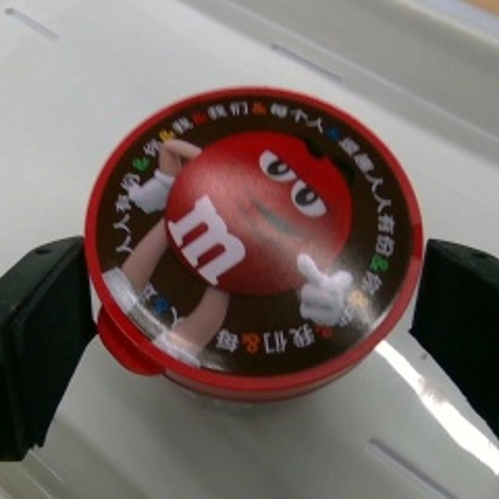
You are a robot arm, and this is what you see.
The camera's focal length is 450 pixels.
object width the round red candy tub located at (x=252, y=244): 6cm
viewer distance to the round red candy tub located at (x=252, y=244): 8cm
